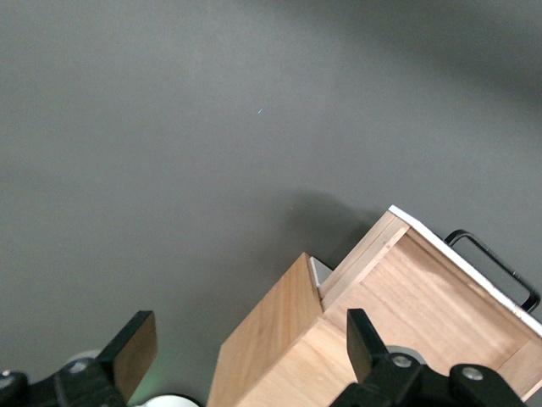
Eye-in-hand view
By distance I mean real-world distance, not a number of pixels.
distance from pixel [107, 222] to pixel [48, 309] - 22.7 cm
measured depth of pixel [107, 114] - 53.2 cm
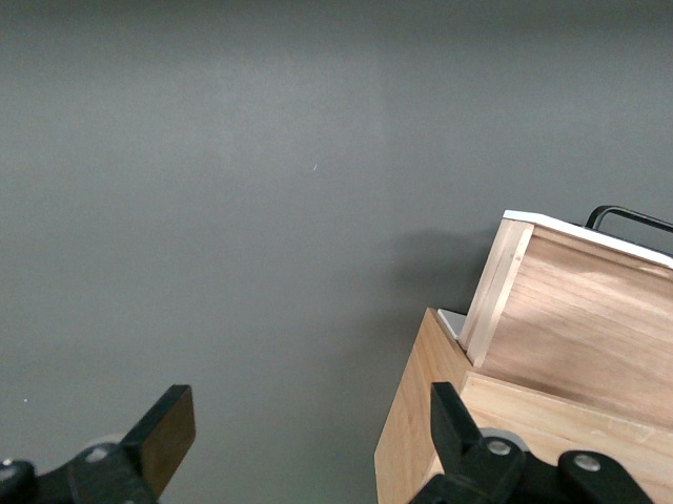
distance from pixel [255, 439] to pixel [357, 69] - 56.7 cm
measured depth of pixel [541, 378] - 45.9 cm
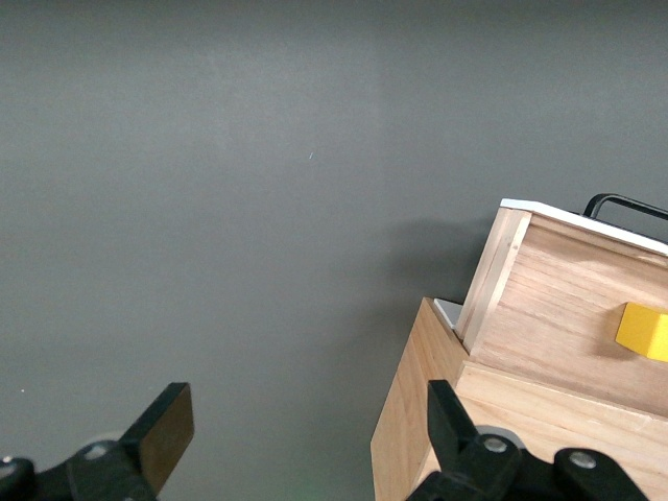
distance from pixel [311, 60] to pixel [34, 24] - 35.9 cm
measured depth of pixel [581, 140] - 53.3 cm
